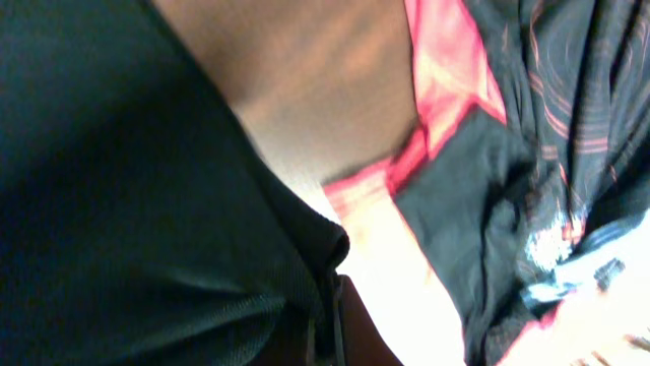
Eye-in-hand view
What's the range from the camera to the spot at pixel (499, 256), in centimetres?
Approx. 28 cm
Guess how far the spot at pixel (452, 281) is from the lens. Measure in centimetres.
Approx. 29 cm
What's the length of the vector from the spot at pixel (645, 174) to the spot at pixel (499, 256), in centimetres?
Approx. 13 cm
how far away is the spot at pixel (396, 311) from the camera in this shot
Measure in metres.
Approx. 0.31 m
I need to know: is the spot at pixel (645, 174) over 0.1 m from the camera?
Yes
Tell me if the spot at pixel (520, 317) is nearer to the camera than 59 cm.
Yes
